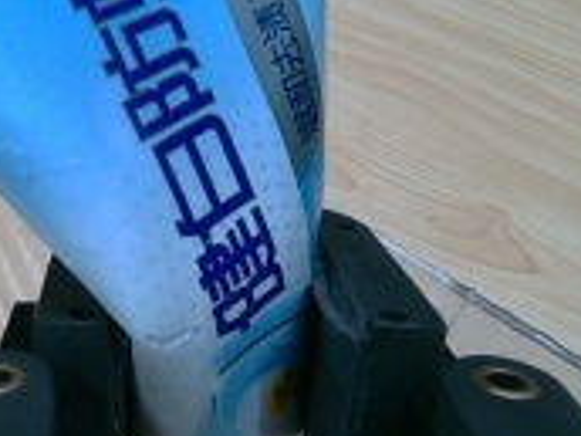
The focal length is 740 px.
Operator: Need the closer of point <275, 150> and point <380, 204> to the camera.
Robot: point <275, 150>
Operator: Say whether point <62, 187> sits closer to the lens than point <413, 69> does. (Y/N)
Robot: Y.
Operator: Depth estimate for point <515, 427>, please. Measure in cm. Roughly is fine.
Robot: 7
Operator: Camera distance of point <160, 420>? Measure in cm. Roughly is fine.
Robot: 8
